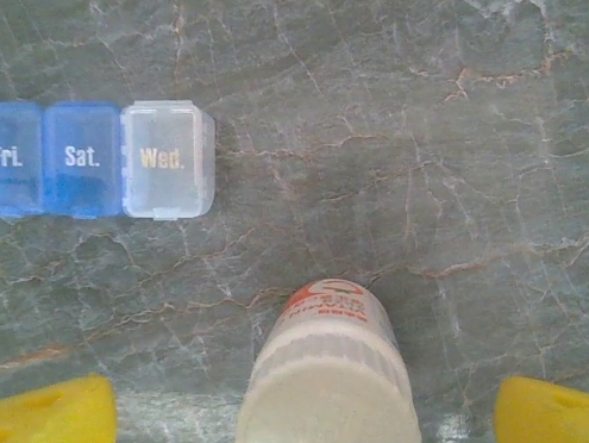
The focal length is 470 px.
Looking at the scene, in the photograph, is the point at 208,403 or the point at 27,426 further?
the point at 208,403

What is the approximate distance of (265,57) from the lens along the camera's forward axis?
177 millimetres

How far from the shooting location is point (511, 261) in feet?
0.56

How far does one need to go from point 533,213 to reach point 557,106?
4.0 cm

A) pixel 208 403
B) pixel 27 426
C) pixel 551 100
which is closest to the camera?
pixel 27 426

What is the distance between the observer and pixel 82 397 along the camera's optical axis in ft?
0.27

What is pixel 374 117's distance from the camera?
17.4 centimetres

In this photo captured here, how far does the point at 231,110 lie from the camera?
0.18 metres

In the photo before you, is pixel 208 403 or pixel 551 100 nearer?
pixel 551 100

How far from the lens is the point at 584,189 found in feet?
0.55

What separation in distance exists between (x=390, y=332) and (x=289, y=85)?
9.7cm

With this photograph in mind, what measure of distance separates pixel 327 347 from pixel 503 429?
0.04m

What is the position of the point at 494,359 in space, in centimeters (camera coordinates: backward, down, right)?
(-17.5, 5.3, 7.7)

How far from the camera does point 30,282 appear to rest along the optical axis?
0.19 m

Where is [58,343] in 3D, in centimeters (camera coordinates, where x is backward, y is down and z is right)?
(-19.4, 5.1, -9.8)

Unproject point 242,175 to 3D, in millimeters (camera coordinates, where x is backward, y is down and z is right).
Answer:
(-181, -18, -20)

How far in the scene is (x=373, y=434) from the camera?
3.82 inches

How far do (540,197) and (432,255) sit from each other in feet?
0.15

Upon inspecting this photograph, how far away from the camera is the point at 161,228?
0.19 m

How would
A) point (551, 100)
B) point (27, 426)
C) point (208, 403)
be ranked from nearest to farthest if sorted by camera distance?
point (27, 426) < point (551, 100) < point (208, 403)

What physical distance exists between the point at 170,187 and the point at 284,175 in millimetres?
44

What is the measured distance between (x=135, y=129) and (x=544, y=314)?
0.16 metres

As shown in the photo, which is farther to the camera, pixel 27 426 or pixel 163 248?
pixel 163 248
